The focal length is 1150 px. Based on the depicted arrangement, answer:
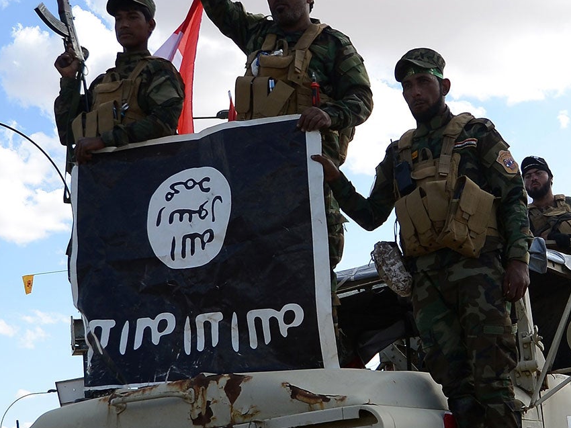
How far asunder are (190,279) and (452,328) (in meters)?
1.05

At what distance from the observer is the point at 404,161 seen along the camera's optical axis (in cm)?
474

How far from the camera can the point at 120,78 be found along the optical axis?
557 cm

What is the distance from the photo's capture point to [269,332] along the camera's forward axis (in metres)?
4.36

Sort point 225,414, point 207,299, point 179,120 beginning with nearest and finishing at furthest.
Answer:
point 225,414 < point 207,299 < point 179,120

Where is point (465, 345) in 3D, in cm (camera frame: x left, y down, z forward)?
(-66, 49, 425)

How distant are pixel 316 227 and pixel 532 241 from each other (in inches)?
37.7

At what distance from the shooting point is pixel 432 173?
14.9ft

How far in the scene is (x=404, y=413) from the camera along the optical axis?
3.69 meters

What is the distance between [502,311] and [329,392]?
888 mm

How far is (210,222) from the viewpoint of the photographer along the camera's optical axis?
4.59m

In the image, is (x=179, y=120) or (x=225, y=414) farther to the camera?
(x=179, y=120)

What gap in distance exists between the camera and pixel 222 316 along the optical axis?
447 cm

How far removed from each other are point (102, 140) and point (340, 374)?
1.67 meters

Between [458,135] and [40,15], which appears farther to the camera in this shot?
[40,15]

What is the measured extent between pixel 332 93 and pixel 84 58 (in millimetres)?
1589

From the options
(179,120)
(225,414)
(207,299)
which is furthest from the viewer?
(179,120)

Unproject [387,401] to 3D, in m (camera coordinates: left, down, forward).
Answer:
(-0.33, 0.62, 3.76)

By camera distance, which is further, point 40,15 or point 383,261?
point 40,15

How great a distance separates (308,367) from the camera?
14.1ft

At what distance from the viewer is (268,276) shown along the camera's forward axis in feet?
14.5

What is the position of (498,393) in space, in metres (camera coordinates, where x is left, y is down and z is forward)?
(-0.75, 0.63, 4.02)

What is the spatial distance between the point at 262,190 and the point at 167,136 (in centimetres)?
84
